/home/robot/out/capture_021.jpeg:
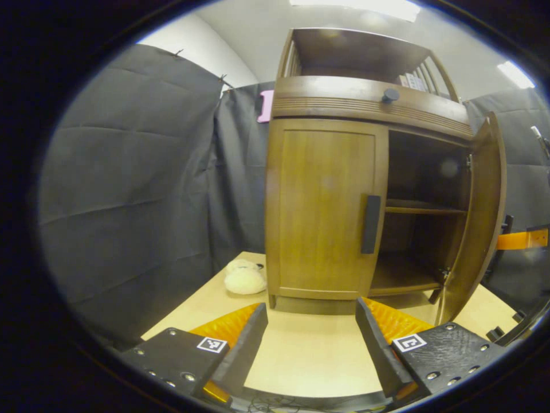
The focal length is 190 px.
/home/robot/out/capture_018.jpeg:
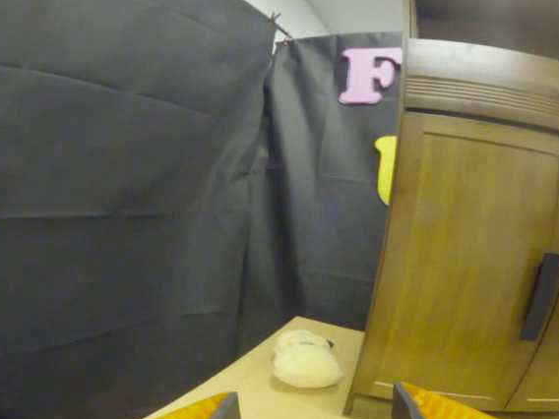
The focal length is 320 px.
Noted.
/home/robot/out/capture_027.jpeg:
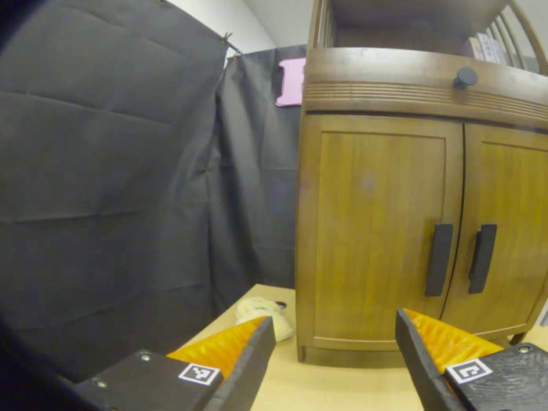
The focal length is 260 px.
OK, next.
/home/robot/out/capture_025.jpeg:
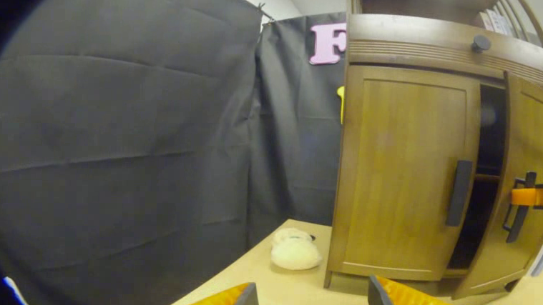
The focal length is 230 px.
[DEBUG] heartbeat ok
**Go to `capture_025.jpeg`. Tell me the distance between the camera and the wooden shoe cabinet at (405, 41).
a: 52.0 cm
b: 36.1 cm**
b

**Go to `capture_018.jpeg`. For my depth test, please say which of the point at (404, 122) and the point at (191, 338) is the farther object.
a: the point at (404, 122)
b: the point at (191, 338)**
b

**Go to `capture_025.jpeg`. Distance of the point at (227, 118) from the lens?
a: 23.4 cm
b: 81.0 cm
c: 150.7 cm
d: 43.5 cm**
c

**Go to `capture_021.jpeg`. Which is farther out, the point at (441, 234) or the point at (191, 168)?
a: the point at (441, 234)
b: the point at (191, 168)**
b

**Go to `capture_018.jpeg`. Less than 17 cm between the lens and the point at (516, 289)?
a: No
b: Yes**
a

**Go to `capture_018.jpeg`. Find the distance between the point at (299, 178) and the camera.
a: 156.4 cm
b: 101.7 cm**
a

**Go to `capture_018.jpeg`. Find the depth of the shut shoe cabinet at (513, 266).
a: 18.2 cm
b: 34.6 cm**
b

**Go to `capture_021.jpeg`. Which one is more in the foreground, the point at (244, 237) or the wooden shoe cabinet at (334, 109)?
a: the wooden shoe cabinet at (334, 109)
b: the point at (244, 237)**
a

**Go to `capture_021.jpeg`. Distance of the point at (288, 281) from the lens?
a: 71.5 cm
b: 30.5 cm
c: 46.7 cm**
c

